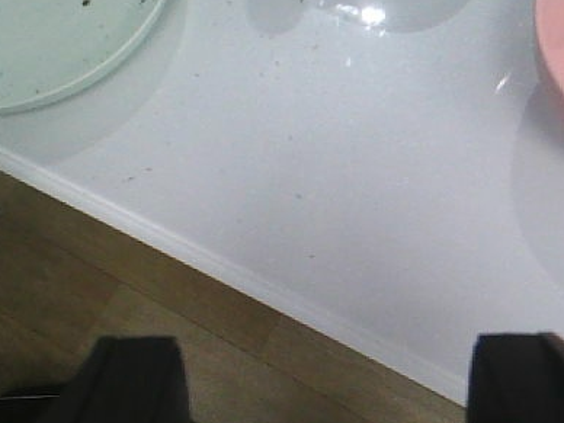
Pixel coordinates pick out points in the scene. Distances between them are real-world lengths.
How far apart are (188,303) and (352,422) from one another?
0.312 meters

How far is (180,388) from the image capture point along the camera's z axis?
112 mm

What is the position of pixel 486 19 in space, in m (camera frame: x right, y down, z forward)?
(0.102, -0.096, 0.353)

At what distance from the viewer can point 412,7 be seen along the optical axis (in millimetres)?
359

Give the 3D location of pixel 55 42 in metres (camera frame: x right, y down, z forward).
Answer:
(-0.113, -0.085, 0.364)

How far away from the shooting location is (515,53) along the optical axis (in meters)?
0.346

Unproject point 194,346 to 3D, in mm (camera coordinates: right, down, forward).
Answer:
(-135, 208, 1115)

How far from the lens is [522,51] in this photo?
0.346 m

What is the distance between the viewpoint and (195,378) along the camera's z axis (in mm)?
1100

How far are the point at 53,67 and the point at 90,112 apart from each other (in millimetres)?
30

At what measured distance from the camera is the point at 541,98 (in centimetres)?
33.8

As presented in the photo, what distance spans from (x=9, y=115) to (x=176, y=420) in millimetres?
289

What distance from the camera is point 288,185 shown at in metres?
0.335

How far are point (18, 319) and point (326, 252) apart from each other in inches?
38.17

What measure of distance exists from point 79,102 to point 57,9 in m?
0.053

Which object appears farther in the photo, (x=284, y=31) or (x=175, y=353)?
(x=284, y=31)

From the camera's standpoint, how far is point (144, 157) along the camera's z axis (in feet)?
1.135

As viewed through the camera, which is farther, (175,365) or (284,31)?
(284,31)

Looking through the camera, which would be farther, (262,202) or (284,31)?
(284,31)

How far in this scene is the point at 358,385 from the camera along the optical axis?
3.482ft

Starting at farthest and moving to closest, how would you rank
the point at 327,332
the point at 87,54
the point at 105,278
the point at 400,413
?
the point at 105,278 > the point at 400,413 > the point at 87,54 > the point at 327,332

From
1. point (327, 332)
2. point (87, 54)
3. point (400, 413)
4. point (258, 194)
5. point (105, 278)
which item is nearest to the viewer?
point (327, 332)

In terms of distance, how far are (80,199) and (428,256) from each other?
0.165 m
